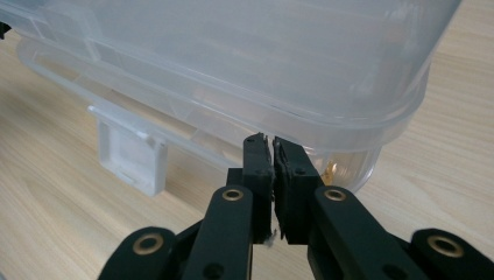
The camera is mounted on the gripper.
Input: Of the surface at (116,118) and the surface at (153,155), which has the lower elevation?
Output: The surface at (153,155)
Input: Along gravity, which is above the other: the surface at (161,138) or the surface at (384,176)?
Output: The surface at (161,138)
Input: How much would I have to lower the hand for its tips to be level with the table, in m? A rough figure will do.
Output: About 0.13 meters
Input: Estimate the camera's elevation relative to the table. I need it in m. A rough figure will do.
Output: About 0.23 meters
